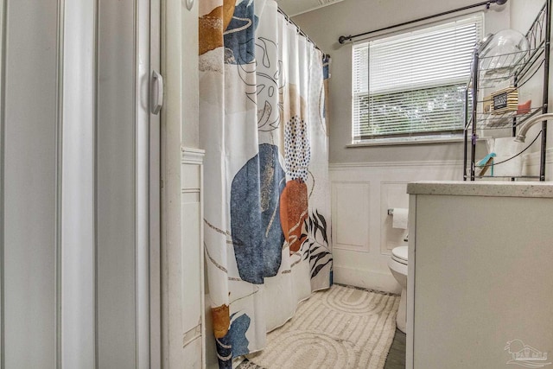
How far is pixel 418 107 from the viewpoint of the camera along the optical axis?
6.60 ft

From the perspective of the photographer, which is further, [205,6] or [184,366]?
[205,6]

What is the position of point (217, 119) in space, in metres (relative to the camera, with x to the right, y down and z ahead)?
(-0.24, -0.26, 1.11)

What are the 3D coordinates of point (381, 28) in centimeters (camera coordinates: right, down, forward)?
(80, -119, 206)

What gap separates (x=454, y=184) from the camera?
0.73 meters

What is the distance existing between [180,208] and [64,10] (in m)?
0.45

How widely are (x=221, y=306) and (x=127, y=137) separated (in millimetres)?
791

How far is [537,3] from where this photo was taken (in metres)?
1.32

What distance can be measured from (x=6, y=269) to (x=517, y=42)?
208 centimetres

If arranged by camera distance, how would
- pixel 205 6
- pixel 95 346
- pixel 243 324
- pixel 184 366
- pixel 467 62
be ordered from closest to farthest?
pixel 95 346
pixel 184 366
pixel 205 6
pixel 243 324
pixel 467 62

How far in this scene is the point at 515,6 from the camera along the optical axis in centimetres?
165

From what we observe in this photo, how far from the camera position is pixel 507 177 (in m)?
1.38

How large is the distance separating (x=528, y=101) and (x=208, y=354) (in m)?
1.84

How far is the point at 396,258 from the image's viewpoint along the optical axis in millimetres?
1527

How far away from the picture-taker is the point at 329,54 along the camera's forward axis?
2271 mm

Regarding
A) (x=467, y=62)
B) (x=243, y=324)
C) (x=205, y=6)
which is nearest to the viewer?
(x=205, y=6)

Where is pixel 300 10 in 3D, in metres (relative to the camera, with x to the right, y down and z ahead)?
(0.20, -1.49, 2.34)

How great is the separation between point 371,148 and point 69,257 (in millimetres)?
2009

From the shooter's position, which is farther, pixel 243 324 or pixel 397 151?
pixel 397 151

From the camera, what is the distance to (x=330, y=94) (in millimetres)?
2283

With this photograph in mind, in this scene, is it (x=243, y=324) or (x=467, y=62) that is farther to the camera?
(x=467, y=62)

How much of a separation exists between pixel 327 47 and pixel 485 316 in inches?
85.7

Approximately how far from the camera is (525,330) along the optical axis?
668 mm
